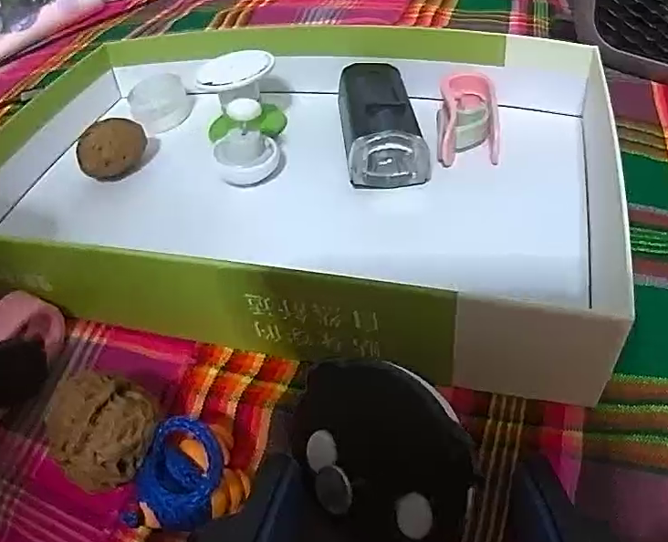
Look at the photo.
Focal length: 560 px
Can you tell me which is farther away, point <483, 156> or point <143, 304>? point <483, 156>
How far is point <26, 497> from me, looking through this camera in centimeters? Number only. 13.0
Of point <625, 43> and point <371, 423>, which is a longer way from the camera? point <625, 43>
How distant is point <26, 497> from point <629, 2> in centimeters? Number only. 30.2
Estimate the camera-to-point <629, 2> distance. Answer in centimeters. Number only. 21.5
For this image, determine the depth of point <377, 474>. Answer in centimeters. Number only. 10.5
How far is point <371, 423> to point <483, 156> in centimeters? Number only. 13.0
